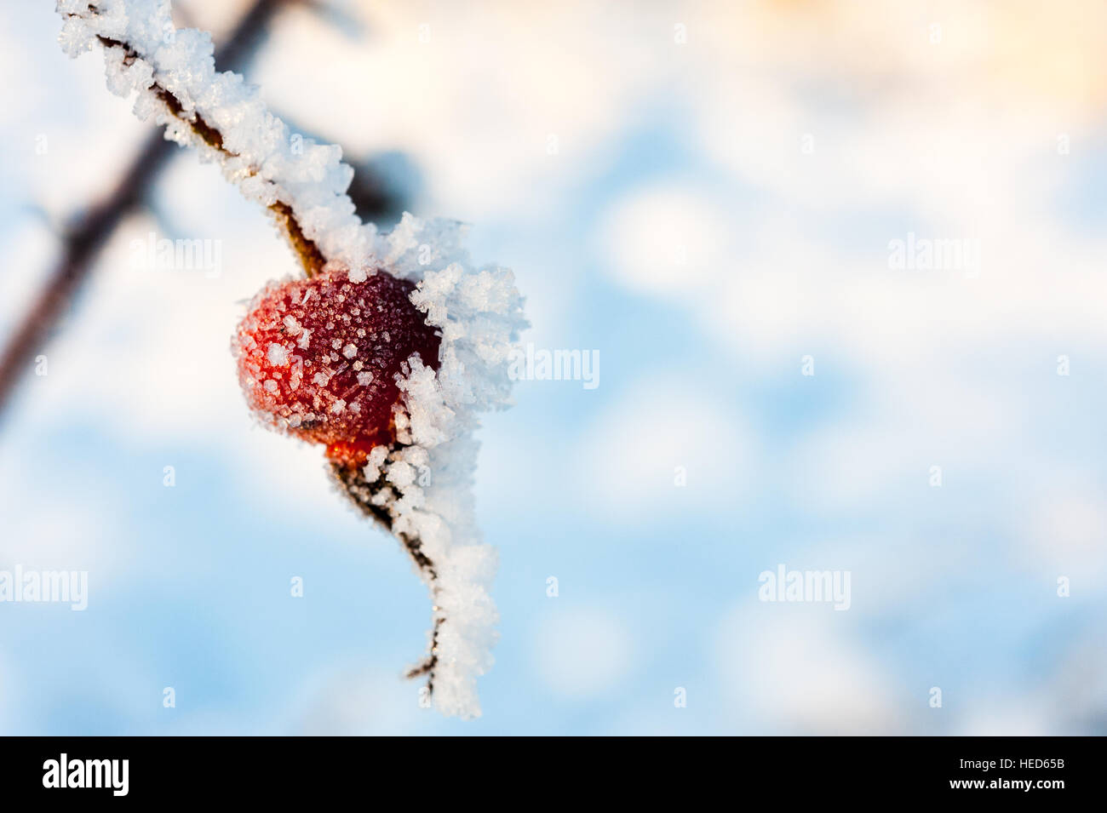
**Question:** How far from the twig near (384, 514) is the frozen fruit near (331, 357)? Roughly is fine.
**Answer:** My estimate is 0.01 m.

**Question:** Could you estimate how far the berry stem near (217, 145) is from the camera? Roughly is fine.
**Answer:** The berry stem near (217, 145) sits about 0.06 m away.

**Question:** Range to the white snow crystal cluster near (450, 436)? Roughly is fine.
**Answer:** Estimated at 0.07 m.

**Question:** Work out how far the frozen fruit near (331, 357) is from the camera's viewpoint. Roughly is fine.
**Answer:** Somewhere near 0.07 m.

